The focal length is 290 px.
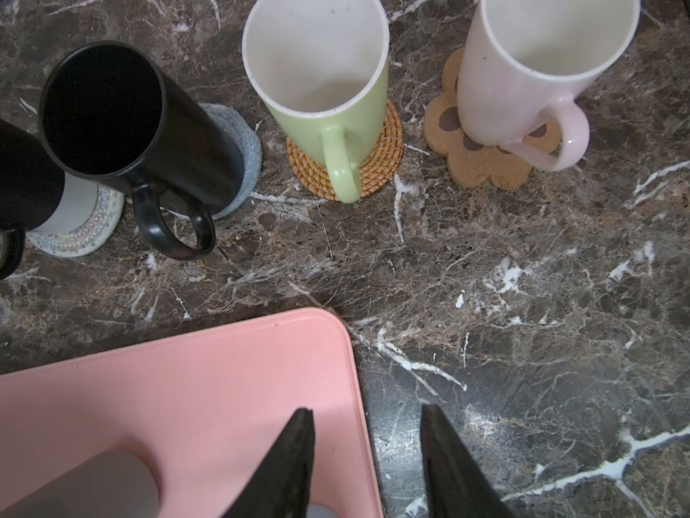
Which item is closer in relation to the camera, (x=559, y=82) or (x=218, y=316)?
(x=559, y=82)

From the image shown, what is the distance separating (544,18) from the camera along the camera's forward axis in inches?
7.16

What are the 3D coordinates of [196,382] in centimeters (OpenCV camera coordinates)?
(-12.9, 10.1, 26.6)

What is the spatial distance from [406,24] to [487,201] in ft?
0.57

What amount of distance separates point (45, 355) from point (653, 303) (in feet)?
1.76

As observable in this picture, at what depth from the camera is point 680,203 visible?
22.5cm

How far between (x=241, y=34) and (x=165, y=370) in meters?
0.30

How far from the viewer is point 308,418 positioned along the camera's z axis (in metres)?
0.09

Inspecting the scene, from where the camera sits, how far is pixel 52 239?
0.955 feet

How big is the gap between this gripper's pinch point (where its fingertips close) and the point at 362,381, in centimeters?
16.2

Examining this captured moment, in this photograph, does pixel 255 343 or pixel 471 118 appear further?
pixel 255 343

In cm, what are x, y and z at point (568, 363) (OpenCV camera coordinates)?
(18.6, 8.1, 22.8)

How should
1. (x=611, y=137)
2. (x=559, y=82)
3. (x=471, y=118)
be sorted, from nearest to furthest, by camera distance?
(x=559, y=82) < (x=471, y=118) < (x=611, y=137)

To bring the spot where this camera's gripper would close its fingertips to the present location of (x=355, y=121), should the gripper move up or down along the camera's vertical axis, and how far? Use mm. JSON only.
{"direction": "up", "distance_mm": 124}

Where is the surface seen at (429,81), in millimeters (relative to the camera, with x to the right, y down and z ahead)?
(79, -153, 263)

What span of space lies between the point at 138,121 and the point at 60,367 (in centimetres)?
21.5

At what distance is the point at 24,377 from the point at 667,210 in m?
0.58

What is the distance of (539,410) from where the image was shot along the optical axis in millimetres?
228

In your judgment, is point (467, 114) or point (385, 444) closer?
point (467, 114)

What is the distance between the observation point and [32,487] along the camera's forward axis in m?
0.28

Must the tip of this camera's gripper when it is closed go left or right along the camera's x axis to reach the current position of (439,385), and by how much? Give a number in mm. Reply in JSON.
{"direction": "right", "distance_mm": 73}

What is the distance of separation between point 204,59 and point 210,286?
8.15 inches

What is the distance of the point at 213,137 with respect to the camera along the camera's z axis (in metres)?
0.22

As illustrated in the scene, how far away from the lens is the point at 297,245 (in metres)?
0.27

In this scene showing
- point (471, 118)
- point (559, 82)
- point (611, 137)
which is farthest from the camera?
point (611, 137)

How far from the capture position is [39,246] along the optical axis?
0.955ft

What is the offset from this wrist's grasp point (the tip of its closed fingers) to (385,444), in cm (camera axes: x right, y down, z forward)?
(2.7, 9.5, 14.8)
